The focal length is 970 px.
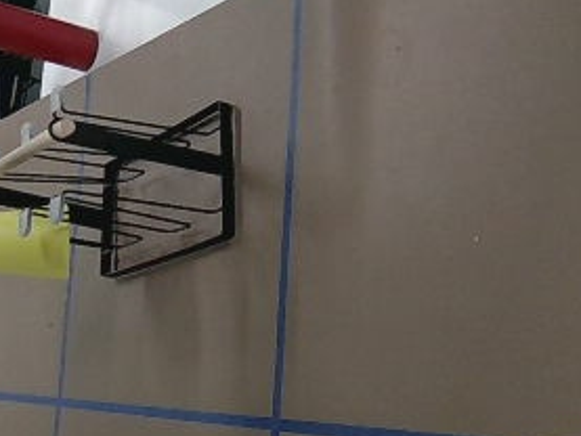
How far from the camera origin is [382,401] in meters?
0.712

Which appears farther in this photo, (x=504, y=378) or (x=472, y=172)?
(x=472, y=172)

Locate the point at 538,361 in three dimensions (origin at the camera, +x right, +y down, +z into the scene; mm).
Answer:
(149, 88, 616)

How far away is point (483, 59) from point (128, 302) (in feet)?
1.662

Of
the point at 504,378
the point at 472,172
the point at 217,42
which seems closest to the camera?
the point at 504,378

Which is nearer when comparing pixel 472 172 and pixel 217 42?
pixel 472 172

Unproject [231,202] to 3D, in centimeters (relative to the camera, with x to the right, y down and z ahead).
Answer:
(-5.5, -1.5, 90.7)

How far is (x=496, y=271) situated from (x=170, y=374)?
0.404m

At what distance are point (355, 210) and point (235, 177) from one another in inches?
6.87

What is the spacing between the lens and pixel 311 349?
30.93 inches

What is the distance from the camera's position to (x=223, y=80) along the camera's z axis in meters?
0.964

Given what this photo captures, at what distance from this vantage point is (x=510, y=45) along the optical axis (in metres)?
0.677

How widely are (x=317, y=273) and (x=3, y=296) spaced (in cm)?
70.2

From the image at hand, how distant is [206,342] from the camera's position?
2.983 feet

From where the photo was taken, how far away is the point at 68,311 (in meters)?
1.162

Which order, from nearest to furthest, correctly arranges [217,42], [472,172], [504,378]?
[504,378] → [472,172] → [217,42]

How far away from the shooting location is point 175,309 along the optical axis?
0.964 metres

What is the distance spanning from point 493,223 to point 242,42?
0.379 meters

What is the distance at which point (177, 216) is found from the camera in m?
0.985

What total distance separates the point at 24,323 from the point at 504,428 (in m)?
0.805

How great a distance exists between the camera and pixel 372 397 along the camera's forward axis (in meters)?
0.722

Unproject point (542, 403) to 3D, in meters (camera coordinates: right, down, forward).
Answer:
(0.150, 0.112, 0.608)
